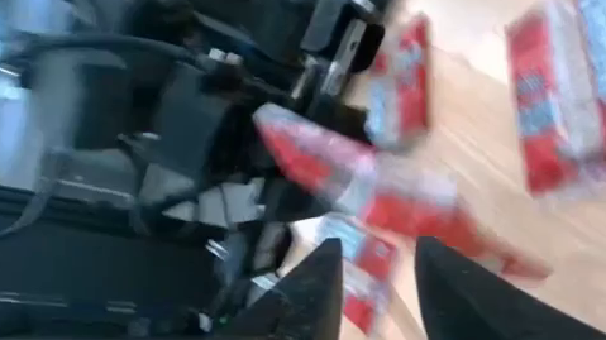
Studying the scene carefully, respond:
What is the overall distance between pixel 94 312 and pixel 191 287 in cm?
69.5

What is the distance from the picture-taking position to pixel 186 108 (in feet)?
0.68

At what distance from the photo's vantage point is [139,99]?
0.800 ft

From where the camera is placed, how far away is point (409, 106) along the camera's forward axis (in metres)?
0.47

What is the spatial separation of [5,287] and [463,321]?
3.04m

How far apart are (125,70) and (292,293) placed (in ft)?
0.67

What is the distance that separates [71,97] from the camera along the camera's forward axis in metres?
0.22

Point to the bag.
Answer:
[366,187]

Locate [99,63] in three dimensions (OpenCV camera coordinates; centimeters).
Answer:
(-10.7, -5.6, 22.6)

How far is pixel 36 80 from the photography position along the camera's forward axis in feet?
0.78

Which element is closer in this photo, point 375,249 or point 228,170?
point 228,170

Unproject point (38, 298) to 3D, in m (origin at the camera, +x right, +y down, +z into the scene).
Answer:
(-1.550, 0.762, 2.499)

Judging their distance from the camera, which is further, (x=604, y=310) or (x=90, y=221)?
(x=90, y=221)

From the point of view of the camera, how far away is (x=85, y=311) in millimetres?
2573

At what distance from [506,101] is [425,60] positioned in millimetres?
140

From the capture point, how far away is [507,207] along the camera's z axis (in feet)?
1.08

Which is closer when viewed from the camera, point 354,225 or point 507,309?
point 507,309

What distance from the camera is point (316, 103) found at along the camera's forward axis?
23.6 cm
